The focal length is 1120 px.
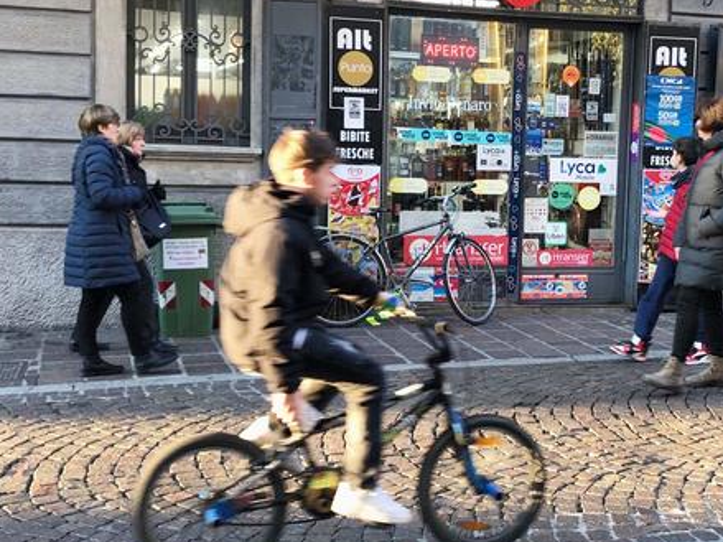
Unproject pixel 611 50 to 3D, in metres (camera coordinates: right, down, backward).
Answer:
(2.52, -2.22, -11.11)

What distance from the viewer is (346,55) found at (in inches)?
399

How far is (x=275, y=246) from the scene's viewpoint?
3.98 meters

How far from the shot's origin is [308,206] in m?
4.16

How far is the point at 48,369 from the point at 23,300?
1.72 metres

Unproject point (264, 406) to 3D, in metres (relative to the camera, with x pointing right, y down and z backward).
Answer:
(-0.60, 0.84, -7.07)

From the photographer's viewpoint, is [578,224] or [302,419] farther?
[578,224]

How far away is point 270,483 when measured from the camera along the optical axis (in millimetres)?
4261

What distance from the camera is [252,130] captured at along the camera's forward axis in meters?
10.1

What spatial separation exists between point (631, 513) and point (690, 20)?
23.9 ft

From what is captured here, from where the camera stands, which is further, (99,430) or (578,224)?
(578,224)

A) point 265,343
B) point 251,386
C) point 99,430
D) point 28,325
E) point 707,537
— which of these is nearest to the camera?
point 265,343

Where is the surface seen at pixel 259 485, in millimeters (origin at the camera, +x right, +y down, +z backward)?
(-380, 803, -4241)

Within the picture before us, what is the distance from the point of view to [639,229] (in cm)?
1099

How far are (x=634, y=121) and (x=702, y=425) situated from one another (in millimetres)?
4958

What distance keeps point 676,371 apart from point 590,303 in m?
3.77

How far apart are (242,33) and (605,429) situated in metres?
5.37

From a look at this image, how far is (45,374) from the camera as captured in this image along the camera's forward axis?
794cm

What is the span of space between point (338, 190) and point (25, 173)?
8.75ft

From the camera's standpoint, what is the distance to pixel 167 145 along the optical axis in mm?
9898

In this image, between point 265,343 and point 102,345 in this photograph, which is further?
point 102,345

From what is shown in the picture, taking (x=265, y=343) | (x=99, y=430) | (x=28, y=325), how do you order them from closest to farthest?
(x=265, y=343) < (x=99, y=430) < (x=28, y=325)

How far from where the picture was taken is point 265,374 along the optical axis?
4.11m
